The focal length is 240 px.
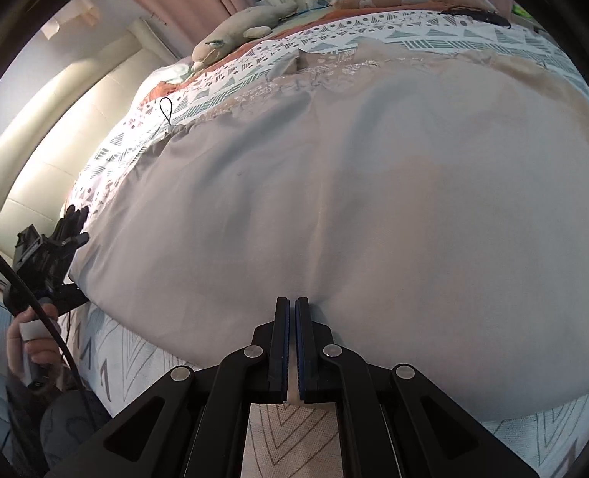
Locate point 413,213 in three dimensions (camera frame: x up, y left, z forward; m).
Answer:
(0.015, -0.068, 0.125)

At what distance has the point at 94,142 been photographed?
0.853 m

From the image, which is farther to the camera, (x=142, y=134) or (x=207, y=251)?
(x=142, y=134)

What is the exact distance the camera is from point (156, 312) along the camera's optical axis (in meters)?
0.158

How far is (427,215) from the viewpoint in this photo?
12.2 centimetres

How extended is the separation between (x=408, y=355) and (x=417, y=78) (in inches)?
9.83

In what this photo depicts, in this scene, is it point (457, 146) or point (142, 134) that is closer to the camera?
point (457, 146)

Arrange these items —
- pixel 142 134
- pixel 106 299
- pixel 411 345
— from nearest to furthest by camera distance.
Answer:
pixel 411 345, pixel 106 299, pixel 142 134

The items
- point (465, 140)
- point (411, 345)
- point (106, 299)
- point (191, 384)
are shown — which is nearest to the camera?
point (191, 384)

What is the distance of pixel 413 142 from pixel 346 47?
1.129 ft

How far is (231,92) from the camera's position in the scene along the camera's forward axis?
0.440m

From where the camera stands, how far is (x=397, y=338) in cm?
9.9

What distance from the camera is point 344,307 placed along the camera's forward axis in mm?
118

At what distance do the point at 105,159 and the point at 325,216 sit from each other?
99.7 cm

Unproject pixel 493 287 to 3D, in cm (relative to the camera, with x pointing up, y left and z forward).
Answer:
(-2.3, -9.8, 8.7)

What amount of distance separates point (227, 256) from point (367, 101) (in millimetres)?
177

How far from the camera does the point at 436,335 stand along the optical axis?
0.091 metres

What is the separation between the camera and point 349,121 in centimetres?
18.2

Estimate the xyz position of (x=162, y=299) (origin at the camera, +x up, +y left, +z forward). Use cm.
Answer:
(-4.6, 10.1, 16.2)

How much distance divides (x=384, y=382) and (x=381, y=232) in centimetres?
8.3

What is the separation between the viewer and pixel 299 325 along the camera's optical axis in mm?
100

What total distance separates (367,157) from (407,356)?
0.130 metres

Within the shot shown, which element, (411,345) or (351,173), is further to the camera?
(351,173)
